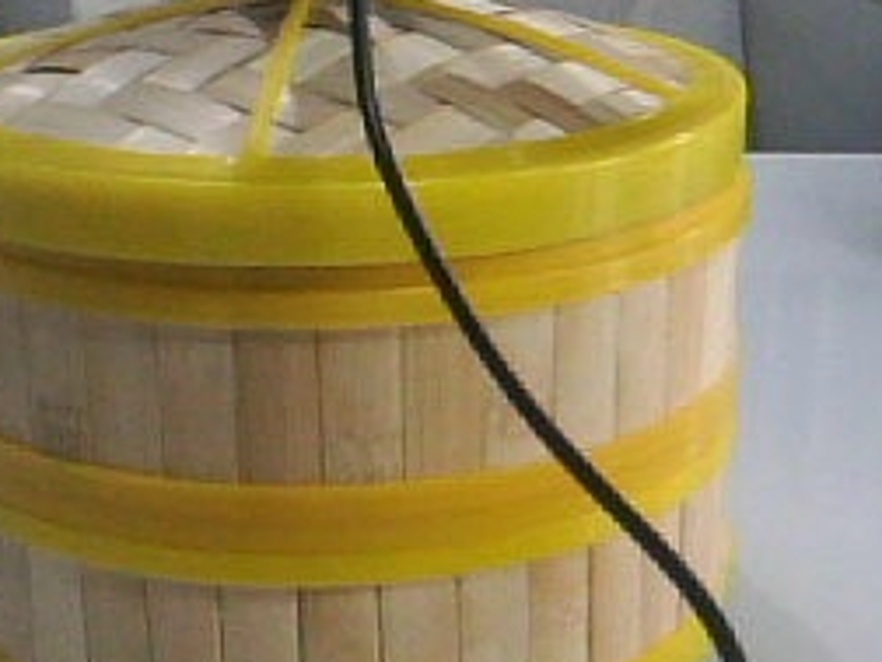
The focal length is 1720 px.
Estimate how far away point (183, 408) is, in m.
0.37
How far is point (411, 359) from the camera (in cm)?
36.6
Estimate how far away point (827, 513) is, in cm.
54.5
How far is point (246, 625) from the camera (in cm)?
38.6
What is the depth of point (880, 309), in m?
0.73
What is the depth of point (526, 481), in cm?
38.2
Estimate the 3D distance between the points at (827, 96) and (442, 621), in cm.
78.5
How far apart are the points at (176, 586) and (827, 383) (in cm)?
33.7
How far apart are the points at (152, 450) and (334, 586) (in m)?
0.05
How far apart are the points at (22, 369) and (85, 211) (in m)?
0.05
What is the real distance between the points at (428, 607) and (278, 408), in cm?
5.8
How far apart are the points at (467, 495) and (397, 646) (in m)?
0.04
